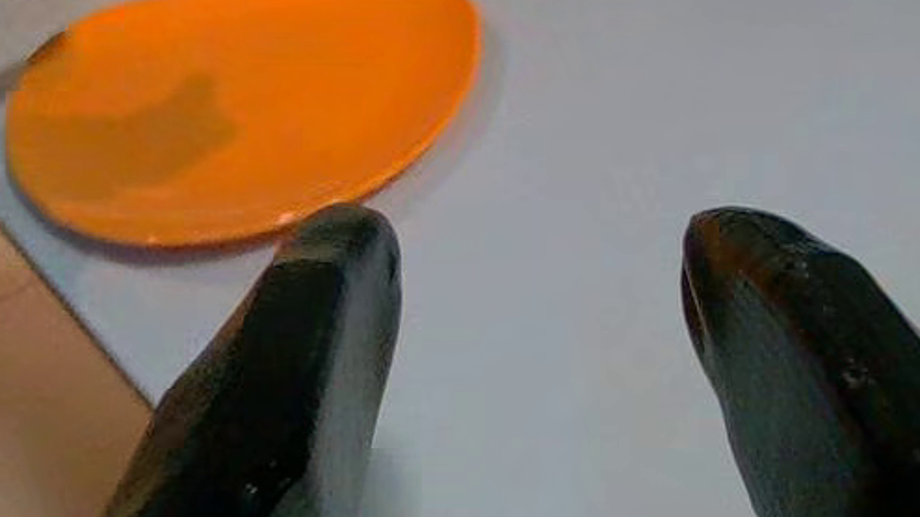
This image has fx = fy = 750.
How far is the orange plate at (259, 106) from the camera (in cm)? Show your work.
Physical size ≈ 20.5 cm
Edge pixels: (9, 150), (474, 69)
Size in the image = √((474 − 9)² + (150 − 69)²) = 472 px
Distance from the camera = focal length × physical size ÷ size in the image = 750 × 20.5 ÷ 472 = 32.6 cm
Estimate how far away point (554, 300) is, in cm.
24.1
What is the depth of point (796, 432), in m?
0.071
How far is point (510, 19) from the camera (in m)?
0.396
